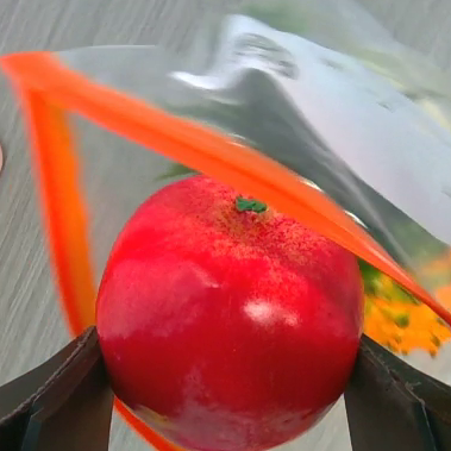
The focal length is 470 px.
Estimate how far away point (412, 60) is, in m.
0.33
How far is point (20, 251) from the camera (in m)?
0.38
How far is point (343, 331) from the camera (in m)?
0.12
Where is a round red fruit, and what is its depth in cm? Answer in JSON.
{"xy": [230, 309], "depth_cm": 10.4}
